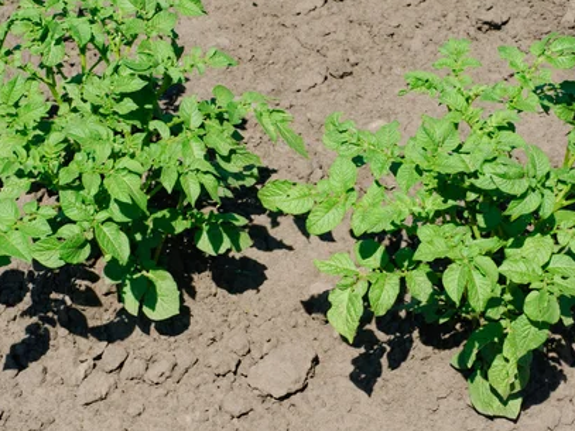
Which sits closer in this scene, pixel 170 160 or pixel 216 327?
pixel 170 160

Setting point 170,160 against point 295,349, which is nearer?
point 170,160

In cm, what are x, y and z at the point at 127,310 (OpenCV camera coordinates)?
(-75, 44, 414)

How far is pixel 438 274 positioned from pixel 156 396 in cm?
149

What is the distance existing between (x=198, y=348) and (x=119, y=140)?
117 cm

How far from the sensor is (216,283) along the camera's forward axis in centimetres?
442

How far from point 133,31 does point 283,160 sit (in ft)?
4.19

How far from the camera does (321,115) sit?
486cm

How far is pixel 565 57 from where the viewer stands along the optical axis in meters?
3.69

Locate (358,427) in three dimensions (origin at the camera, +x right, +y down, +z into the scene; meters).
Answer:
(0.33, 1.00, 4.12)

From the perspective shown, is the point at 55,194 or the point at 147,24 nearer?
the point at 147,24

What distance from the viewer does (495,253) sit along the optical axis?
3968 mm

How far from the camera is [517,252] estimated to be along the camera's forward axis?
135 inches

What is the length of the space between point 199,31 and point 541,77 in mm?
2179

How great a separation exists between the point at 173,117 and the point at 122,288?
846 mm

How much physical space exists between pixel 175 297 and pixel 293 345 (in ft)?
2.08

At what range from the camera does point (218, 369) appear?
13.8 feet

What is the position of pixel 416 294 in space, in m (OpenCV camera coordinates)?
(0.50, 0.31, 3.37)

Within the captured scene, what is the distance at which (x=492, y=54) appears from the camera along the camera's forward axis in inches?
197

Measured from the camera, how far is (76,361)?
13.9 ft

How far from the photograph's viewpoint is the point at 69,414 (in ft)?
13.6
